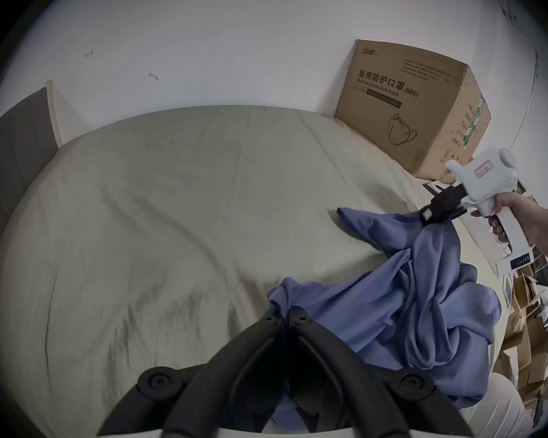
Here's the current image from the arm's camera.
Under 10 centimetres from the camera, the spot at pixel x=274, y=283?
no
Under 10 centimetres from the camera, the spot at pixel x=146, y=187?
no
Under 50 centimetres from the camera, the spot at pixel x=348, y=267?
yes
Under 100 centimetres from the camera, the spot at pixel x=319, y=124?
yes
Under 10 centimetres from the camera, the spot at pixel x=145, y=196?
no
